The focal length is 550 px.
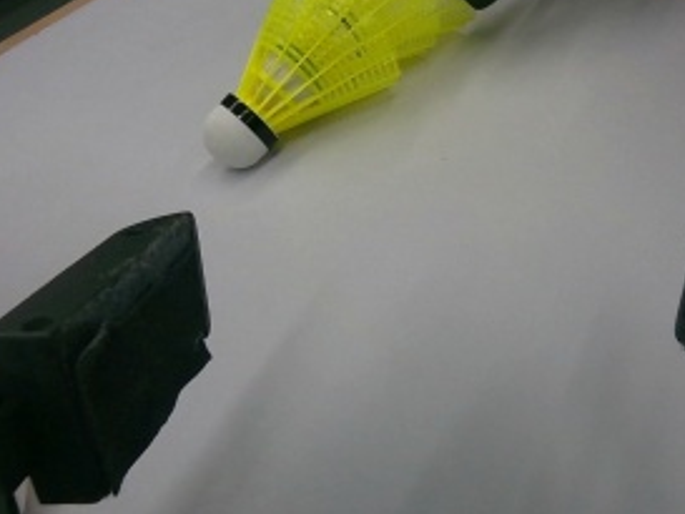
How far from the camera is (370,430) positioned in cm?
14.6

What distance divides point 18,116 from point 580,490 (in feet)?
1.16

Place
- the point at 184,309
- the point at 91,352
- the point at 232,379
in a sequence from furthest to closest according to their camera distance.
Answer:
the point at 232,379 → the point at 184,309 → the point at 91,352

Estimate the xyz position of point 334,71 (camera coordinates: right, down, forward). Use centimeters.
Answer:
(-0.3, -7.9, 23.5)

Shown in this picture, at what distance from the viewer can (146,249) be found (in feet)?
0.28

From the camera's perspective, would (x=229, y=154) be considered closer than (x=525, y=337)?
No

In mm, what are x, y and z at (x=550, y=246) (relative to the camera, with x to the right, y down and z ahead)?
(67, -3, 170)

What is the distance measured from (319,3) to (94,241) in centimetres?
13.5

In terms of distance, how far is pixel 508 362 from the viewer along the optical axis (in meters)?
0.15

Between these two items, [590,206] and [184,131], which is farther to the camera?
[184,131]

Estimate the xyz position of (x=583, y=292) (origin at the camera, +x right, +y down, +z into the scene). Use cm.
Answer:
(7.2, 1.0, 15.6)

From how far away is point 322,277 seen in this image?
189mm

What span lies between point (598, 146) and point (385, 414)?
12.9 cm

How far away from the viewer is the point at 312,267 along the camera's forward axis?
7.61 inches

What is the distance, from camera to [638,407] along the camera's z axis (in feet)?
0.42

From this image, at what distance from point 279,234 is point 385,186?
4.4 cm

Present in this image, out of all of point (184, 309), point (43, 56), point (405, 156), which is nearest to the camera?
point (184, 309)

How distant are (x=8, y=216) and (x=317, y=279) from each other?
165mm

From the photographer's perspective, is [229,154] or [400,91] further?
[400,91]

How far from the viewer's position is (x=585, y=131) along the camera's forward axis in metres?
0.20

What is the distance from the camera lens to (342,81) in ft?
0.79

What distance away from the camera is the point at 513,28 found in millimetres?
270
